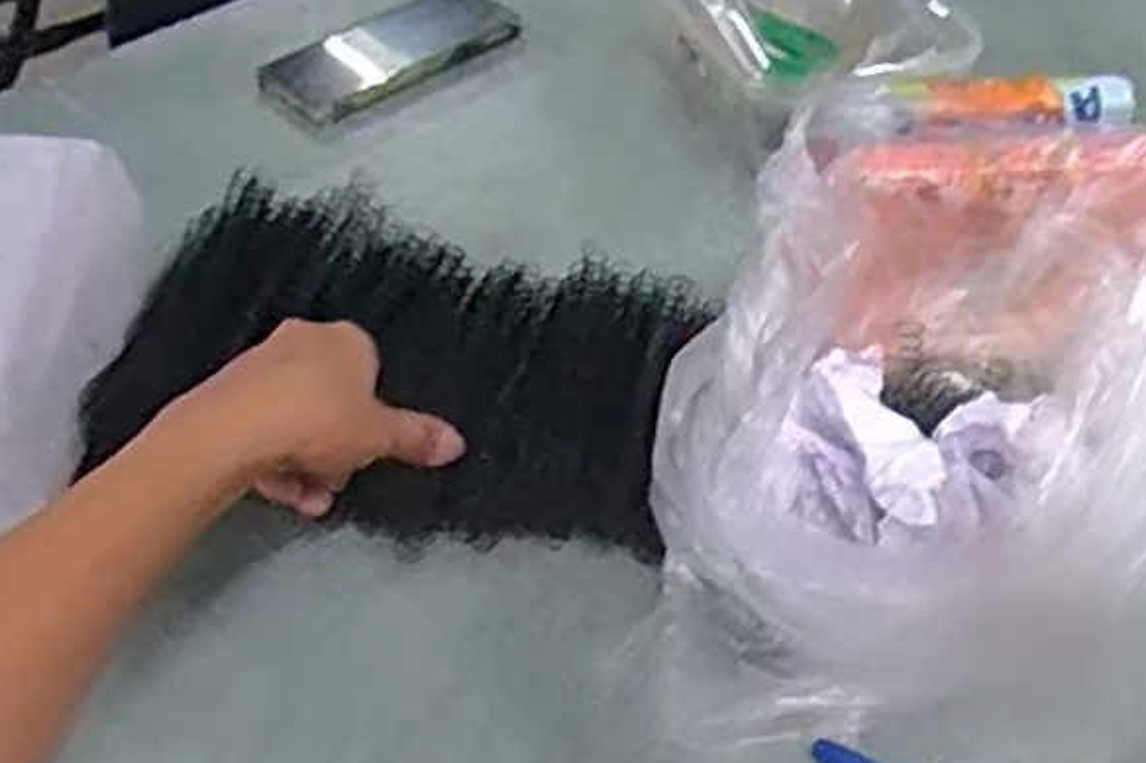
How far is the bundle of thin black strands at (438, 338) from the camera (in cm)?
61.3
